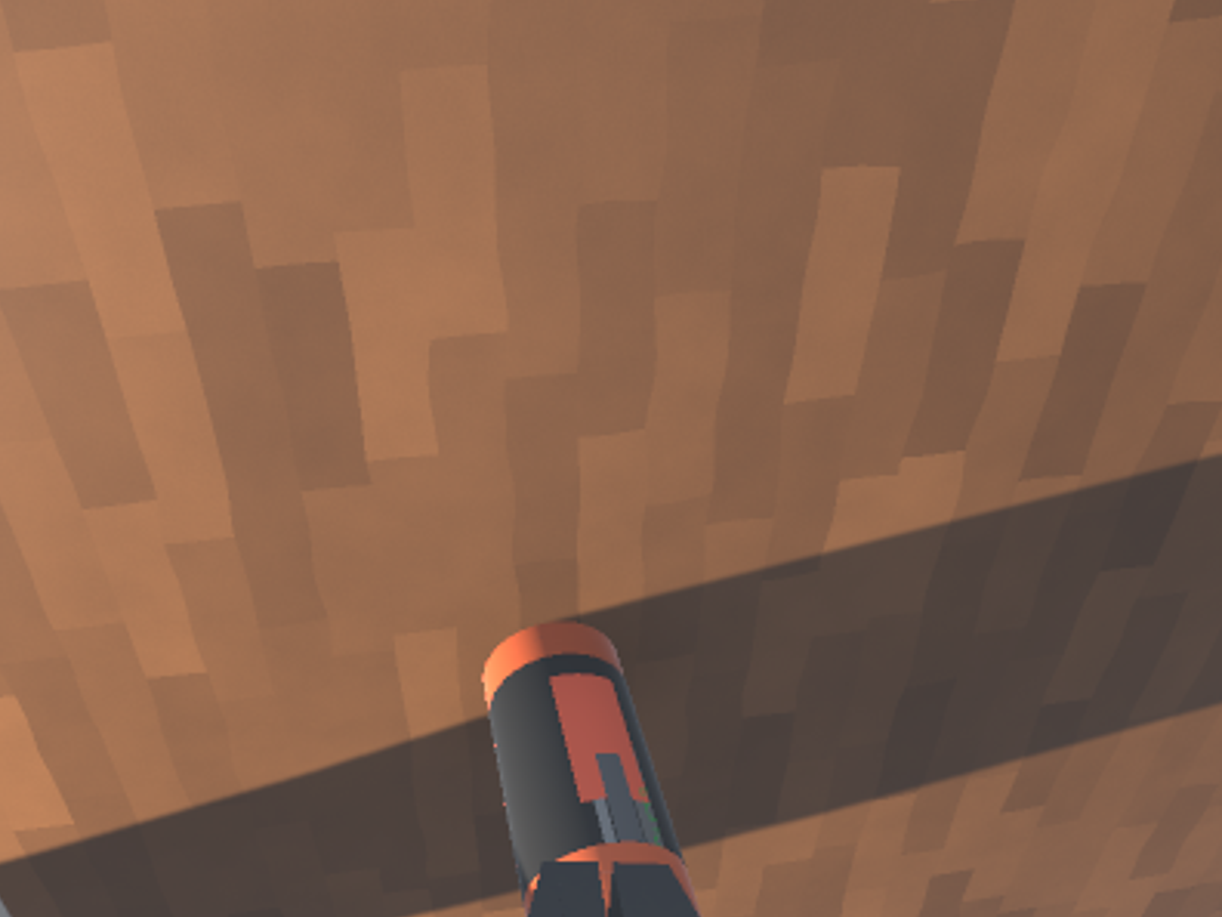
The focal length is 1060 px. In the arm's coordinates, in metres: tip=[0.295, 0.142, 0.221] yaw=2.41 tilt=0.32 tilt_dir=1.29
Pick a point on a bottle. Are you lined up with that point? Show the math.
Bottle: at (575, 757)
Going straight down, the gripper lands at: (401, 81)
Offset right in the picture ≈ 0.043 m
Offset up in the picture ≈ -0.172 m
Picture right, in the arm's axes = (cos(yaw), sin(yaw)) = (cos(2.41), sin(2.41)) = (-0.744, 0.668)
Picture up, in the arm's axes = (-sin(yaw), cos(yaw)) = (-0.668, -0.744)
Move = offset right * picture right + offset up * picture up = 0.043 * (-0.744, 0.668) + (-0.172) * (-0.668, -0.744) = (0.083, 0.157) m
New position = tip + move = (0.295, 0.142) + (0.083, 0.157) = (0.378, 0.299) m
Length of the move = sqrt(0.083^2 + 0.157^2) = 0.178 m
Lined up (within 0.02 m)? 0.178 >= 0.02, so no
